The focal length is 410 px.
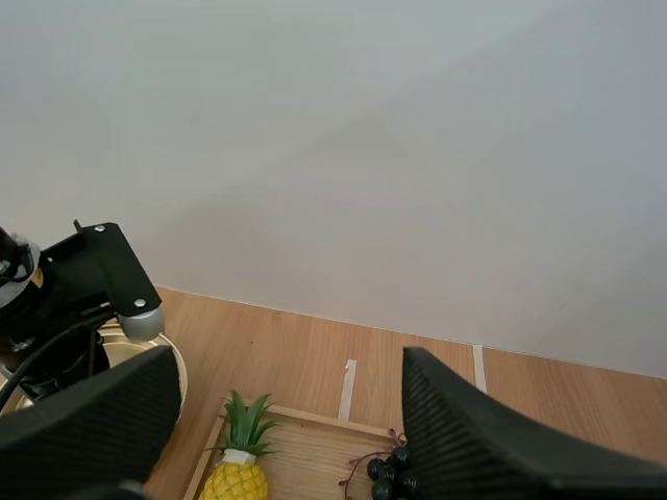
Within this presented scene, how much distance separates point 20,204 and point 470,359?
23.98 inches

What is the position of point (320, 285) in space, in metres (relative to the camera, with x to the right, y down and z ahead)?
(-0.020, 0.040, 0.516)

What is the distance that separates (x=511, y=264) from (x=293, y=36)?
31.7cm

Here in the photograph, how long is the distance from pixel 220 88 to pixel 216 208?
142 millimetres

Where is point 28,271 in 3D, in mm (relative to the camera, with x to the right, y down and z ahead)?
(-200, 11, 260)

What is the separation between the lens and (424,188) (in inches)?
15.65

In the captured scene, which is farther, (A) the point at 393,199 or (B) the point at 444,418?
(A) the point at 393,199

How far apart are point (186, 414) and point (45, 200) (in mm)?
316

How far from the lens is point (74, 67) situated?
370 mm

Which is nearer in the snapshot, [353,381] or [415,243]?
[415,243]

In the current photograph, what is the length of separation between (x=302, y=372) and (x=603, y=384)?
1.254 ft

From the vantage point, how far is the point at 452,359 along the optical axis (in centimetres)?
52.2

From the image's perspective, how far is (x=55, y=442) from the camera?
6.8 cm

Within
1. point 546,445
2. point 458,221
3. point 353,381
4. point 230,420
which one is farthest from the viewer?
point 353,381

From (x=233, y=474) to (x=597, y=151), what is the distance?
1.377 feet

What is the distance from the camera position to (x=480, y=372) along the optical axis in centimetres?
51.0

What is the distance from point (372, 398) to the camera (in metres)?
0.47

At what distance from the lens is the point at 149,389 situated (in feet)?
0.33

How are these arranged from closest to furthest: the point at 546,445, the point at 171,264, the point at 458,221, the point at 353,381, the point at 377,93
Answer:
the point at 546,445 → the point at 377,93 → the point at 458,221 → the point at 353,381 → the point at 171,264

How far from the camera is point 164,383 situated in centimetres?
10.8

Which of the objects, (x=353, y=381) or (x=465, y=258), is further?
(x=353, y=381)

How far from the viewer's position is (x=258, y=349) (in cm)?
51.2

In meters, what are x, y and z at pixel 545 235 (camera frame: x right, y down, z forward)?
(0.214, -0.019, 0.411)
